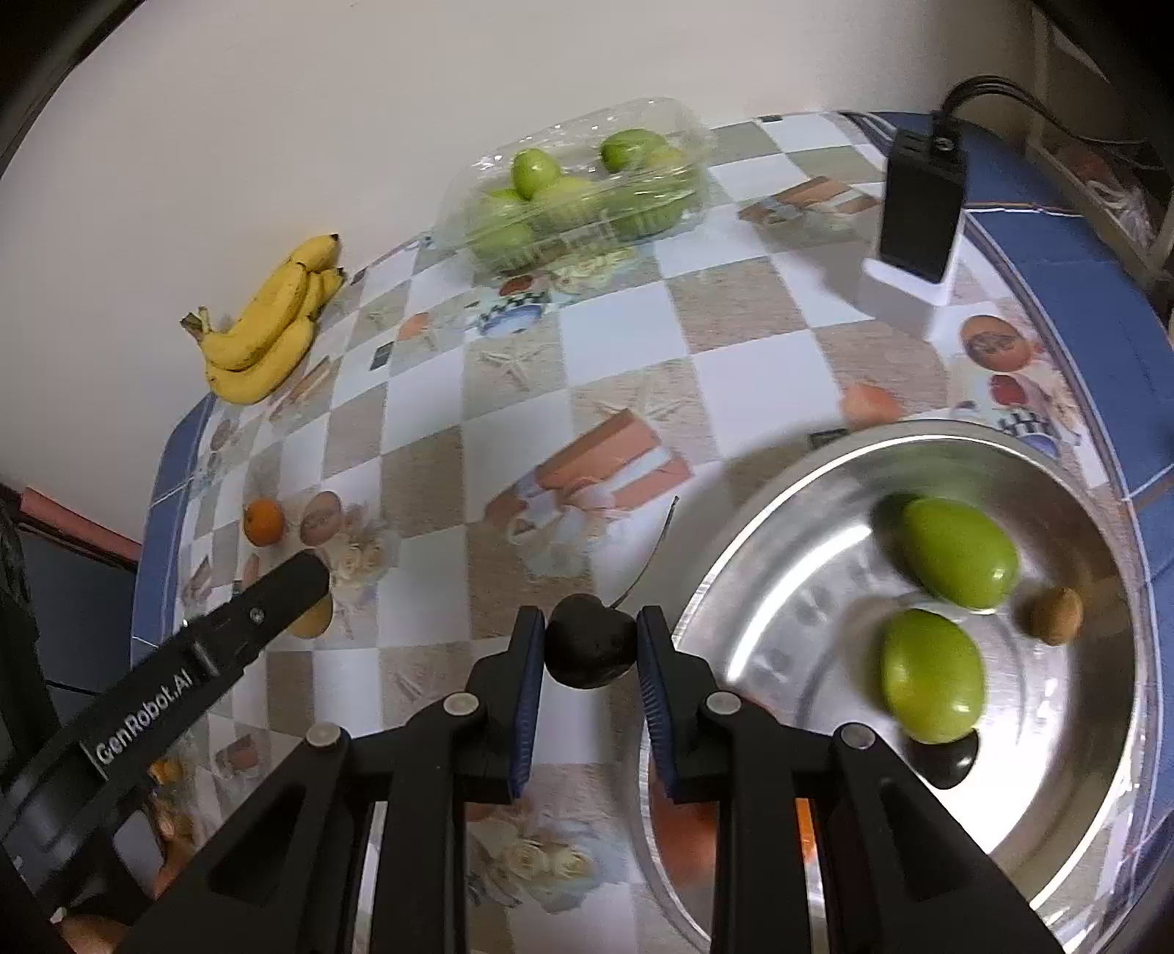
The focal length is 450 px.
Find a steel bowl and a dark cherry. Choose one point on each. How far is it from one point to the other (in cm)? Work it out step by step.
Steel bowl: at (805, 581), depth ~ 16.4 cm
Dark cherry: at (588, 643), depth ~ 11.7 cm
Gap in the image plane ~ 8.8 cm
Depth gap = 16.4 - 11.7 = 4.7 cm
Distance = sqrt(gap in the image plane**2 + depth gap**2) = sqrt(8.8**2 + 4.7**2) = 10.0 cm
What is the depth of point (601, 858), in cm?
15.5
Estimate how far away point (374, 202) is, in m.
0.33
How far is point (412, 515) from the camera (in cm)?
25.0
